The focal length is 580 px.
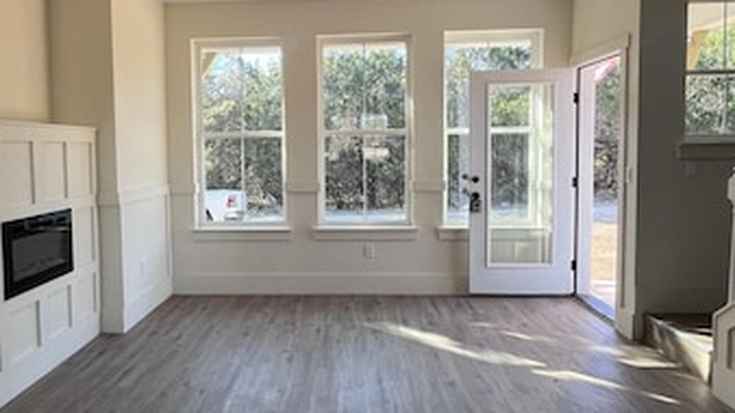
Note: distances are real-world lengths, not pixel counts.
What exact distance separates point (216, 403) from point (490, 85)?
3.51 m

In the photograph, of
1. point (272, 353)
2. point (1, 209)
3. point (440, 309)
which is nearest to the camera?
point (1, 209)

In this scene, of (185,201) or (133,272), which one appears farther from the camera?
(185,201)

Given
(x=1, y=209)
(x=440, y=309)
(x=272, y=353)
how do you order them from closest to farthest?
1. (x=1, y=209)
2. (x=272, y=353)
3. (x=440, y=309)

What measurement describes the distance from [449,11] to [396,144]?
1267mm

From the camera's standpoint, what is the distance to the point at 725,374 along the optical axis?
10.8 ft

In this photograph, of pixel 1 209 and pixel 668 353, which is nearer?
pixel 1 209

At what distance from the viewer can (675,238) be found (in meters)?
4.19

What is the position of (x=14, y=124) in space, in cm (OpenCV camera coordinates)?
(-200, -46, 309)

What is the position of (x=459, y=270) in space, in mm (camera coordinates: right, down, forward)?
(820, 579, 5422)

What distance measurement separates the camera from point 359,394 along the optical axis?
127 inches

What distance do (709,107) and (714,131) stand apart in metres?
0.17

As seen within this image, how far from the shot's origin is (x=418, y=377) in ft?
11.4

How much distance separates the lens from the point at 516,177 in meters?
5.30

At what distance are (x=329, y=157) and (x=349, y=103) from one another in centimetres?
54

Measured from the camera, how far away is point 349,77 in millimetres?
5353

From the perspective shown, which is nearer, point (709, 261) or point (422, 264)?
point (709, 261)

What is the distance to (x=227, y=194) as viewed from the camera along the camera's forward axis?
5404 millimetres

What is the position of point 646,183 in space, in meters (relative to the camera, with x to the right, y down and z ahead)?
(1.88, -0.16, 4.14)

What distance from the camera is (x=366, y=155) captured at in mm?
5430

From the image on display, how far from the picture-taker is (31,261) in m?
3.27

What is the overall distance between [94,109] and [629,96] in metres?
3.78

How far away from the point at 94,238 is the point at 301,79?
2.29 metres
